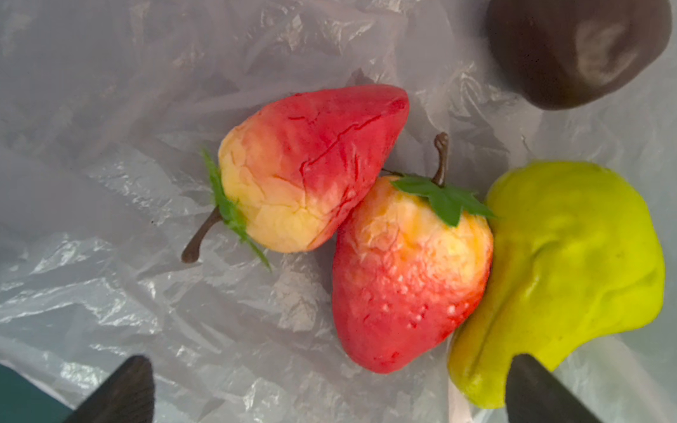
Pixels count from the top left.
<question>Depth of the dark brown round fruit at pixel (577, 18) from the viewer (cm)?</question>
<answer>14.6</answer>
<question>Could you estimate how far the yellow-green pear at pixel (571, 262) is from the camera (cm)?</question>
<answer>15.2</answer>
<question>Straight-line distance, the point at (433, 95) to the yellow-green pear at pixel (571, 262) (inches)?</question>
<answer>3.1</answer>
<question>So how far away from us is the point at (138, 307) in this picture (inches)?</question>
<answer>6.6</answer>
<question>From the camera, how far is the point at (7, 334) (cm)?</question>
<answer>16.0</answer>
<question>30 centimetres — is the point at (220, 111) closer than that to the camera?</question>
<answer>yes</answer>
